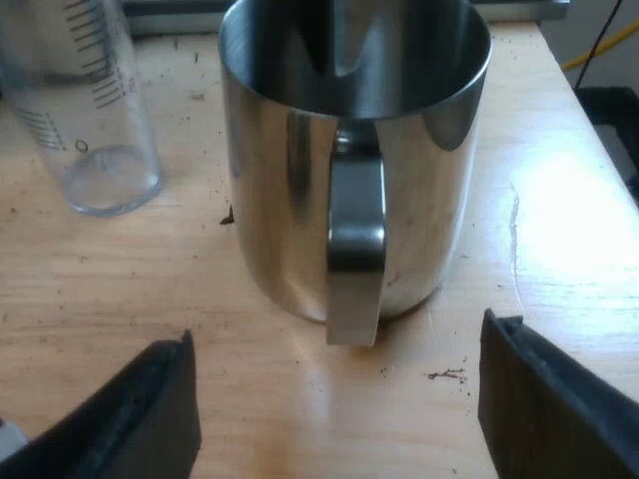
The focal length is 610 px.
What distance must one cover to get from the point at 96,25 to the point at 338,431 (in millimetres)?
145

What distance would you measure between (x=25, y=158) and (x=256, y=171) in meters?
0.148

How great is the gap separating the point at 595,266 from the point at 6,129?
0.848ft

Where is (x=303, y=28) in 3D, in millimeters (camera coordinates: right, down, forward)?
(-8, -73, 201)

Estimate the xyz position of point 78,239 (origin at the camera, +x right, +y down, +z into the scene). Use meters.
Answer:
(-0.097, -0.004, 0.238)

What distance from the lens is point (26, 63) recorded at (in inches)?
7.40

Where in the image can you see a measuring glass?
[90, 120]

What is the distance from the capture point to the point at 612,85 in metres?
1.268

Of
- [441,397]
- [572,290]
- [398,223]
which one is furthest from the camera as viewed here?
[572,290]

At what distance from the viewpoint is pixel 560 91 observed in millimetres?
299

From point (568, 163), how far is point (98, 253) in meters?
0.198

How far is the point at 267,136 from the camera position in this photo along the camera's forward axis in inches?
6.21

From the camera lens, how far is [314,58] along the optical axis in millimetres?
210

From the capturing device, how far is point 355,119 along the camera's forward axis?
144 millimetres

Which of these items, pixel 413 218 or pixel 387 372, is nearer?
pixel 413 218

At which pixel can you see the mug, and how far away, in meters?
[289, 201], 0.171 meters

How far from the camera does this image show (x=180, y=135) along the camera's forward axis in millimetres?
278

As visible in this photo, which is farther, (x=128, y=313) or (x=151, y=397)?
(x=128, y=313)

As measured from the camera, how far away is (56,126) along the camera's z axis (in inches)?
8.16
